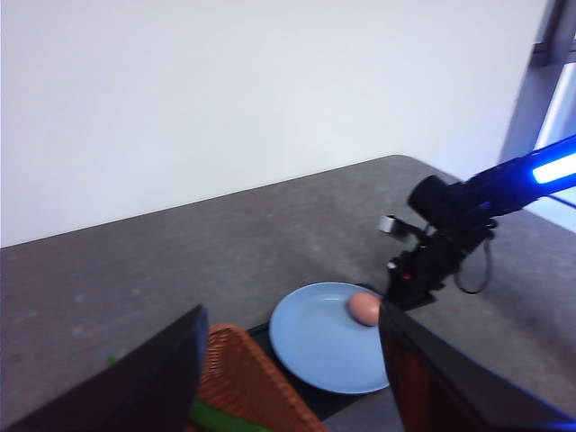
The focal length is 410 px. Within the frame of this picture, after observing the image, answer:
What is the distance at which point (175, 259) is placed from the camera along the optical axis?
0.73 metres

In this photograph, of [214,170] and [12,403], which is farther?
[214,170]

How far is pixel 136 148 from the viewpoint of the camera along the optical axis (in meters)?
0.78

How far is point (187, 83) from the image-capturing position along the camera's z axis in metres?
0.78

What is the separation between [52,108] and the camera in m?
0.67

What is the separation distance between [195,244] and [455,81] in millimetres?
940

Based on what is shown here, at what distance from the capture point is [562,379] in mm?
576

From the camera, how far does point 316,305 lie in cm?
65.3

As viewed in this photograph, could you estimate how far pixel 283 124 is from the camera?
37.44 inches

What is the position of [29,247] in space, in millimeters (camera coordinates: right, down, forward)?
(-481, 56, 732)

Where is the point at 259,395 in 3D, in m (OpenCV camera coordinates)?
(-0.046, 0.208, 0.474)

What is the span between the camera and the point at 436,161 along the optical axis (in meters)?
1.40

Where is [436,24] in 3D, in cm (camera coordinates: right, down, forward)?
(35.9, -50.2, 108.1)

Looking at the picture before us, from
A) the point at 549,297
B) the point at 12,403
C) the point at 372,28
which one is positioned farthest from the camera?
the point at 372,28

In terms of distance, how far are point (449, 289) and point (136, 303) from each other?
1.724 feet

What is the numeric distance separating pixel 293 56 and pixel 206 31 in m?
0.20

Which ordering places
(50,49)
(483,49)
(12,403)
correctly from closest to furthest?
(12,403), (50,49), (483,49)

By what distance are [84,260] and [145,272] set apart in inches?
4.43

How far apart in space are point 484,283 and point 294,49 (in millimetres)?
606

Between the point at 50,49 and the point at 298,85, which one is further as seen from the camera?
the point at 298,85

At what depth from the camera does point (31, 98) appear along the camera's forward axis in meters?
0.65

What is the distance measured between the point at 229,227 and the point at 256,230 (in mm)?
56

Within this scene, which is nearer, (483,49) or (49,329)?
(49,329)
